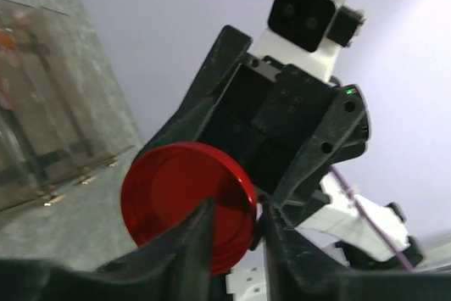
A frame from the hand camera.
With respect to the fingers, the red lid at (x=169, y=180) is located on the left.
